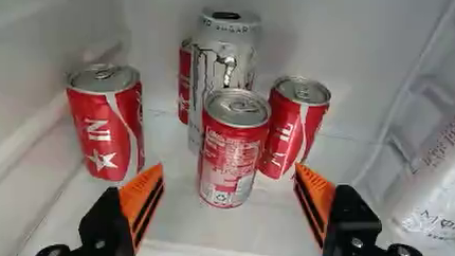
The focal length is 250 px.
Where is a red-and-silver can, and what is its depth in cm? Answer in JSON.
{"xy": [103, 92], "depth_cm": 19.5}
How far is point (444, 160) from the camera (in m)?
0.195
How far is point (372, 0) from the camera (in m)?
0.284
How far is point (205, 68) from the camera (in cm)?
22.5
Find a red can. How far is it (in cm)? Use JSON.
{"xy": [297, 98], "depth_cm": 22.8}
